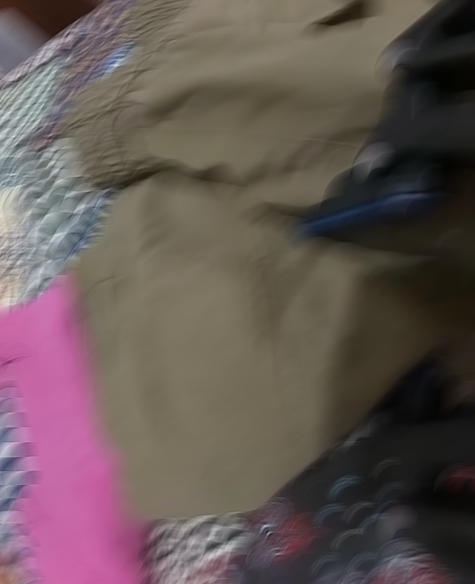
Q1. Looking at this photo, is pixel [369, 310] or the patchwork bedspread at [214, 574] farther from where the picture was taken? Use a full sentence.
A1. Of pixel [369, 310] and the patchwork bedspread at [214, 574], the more distant from the viewpoint is the patchwork bedspread at [214, 574].

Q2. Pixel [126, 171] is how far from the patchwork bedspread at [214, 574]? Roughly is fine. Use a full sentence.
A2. The vector from the patchwork bedspread at [214, 574] to pixel [126, 171] has a length of 0.21 m.

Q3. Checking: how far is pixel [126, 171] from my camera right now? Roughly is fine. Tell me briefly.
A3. Pixel [126, 171] appears at a camera distance of 0.16 m.

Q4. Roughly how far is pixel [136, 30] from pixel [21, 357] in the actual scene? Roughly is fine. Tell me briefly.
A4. As the crow flies, pixel [136, 30] to pixel [21, 357] is 0.26 m.

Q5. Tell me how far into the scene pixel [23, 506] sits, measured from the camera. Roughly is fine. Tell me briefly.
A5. Along the camera's viewing axis, pixel [23, 506] is 0.23 m out.

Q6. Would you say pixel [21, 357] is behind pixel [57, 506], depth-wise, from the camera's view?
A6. Yes

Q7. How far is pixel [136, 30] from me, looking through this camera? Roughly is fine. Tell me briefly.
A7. Looking through the camera, pixel [136, 30] is about 0.19 m away.

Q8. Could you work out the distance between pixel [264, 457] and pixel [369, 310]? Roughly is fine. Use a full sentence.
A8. The vector from pixel [264, 457] to pixel [369, 310] has a length of 0.06 m.

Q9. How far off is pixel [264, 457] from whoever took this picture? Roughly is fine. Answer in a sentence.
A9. The distance between the camera and pixel [264, 457] comes out to 0.10 m.

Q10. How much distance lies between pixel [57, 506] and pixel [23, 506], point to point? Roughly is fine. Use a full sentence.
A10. The segment joining pixel [57, 506] and pixel [23, 506] has a length of 0.07 m.

